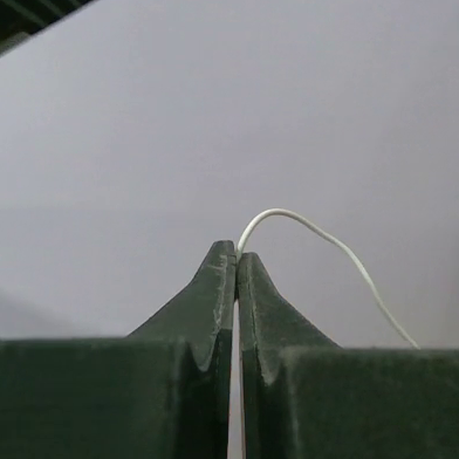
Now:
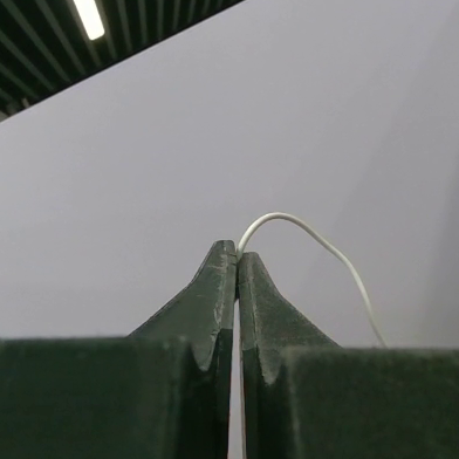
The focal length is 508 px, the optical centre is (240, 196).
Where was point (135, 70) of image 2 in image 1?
out of view
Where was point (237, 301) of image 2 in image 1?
on the gripper
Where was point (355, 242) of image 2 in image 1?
[396, 161]
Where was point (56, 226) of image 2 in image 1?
[87, 149]
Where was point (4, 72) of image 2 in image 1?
out of view
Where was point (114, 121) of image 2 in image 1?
[139, 37]
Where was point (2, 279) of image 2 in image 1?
[38, 203]
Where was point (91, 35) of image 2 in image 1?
out of view
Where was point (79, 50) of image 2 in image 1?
out of view
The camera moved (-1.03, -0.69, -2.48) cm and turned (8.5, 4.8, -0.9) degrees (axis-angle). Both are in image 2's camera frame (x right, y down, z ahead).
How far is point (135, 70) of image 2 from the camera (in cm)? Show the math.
Match in image 1: out of view, so can't triangulate
Depth by eye ≈ 66.7 cm
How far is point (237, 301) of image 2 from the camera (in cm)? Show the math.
Match in image 1: it moves with the camera, so can't triangulate
Depth by eye ≈ 10.9 cm
